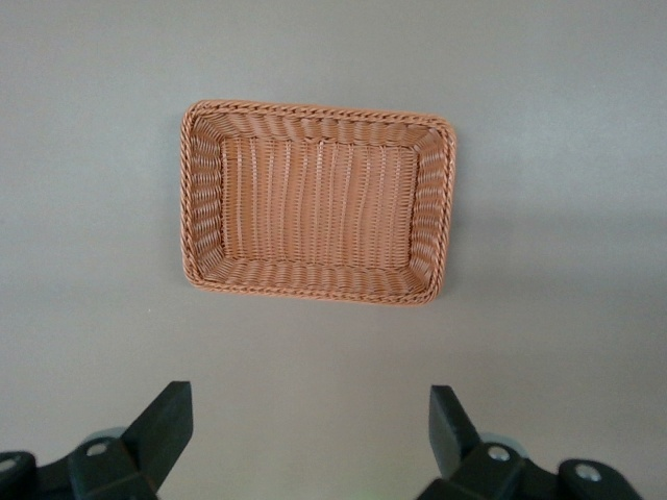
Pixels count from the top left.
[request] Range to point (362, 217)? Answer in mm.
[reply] 576
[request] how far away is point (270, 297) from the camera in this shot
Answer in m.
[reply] 0.604
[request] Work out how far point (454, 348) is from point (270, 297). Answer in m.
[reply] 0.290
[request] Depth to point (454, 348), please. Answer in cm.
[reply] 61.3
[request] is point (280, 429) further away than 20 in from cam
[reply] yep
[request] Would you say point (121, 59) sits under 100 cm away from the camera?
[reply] yep
